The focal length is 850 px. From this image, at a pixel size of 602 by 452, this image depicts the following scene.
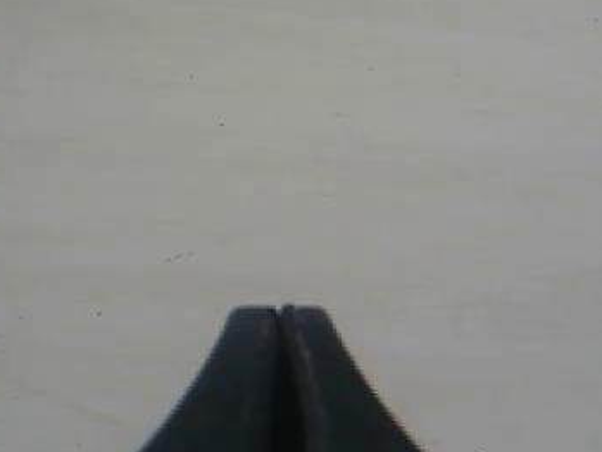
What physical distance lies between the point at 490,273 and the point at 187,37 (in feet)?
0.817

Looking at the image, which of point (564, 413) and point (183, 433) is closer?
point (183, 433)

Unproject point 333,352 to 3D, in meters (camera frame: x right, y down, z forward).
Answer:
(0.004, 0.015, 0.103)

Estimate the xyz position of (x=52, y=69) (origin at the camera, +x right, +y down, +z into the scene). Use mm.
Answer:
(-143, -90, 479)

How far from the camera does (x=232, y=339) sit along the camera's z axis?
0.345 ft

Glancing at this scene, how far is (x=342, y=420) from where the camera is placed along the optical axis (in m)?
0.088

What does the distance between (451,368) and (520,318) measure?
46mm

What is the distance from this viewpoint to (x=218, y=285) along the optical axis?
1.212 ft

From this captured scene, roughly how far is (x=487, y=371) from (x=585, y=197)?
0.142 meters

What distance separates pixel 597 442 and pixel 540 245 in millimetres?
109

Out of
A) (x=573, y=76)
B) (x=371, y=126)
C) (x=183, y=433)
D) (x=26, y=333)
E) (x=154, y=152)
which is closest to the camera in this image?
(x=183, y=433)

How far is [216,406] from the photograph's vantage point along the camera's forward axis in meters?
0.090

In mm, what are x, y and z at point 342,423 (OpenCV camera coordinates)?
(4, 19, 87)

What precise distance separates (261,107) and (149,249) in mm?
132

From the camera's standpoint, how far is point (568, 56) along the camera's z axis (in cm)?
56.9

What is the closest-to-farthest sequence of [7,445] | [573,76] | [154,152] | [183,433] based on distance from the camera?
[183,433], [7,445], [154,152], [573,76]

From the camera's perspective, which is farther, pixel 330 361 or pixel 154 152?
pixel 154 152

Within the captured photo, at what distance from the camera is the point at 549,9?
62.2cm

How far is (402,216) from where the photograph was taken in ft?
1.380

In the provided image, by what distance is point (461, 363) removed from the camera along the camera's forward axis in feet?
1.163

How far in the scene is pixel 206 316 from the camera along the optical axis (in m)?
0.356

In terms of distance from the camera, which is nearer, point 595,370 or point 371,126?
point 595,370

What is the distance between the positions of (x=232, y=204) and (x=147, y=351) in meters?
0.098
